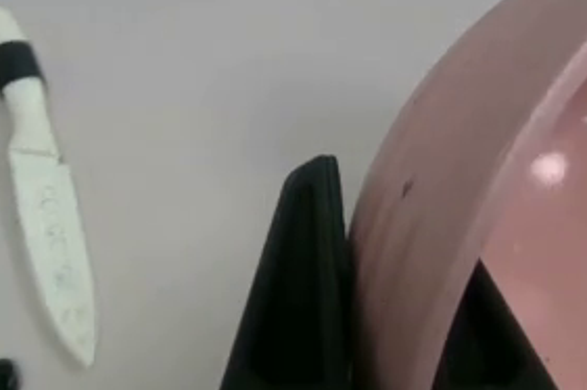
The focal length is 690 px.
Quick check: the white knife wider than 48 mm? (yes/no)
No
